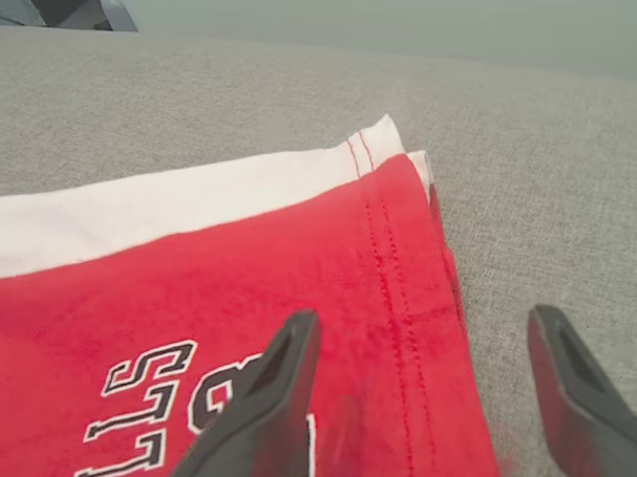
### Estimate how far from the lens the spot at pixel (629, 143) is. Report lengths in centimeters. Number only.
18.7

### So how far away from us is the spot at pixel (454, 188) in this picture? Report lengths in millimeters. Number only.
190

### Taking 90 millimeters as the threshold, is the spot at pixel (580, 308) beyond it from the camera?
yes

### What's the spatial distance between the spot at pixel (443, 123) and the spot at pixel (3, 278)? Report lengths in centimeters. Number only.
17.0

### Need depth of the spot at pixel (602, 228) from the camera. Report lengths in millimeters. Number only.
158

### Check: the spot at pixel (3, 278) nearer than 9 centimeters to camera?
no

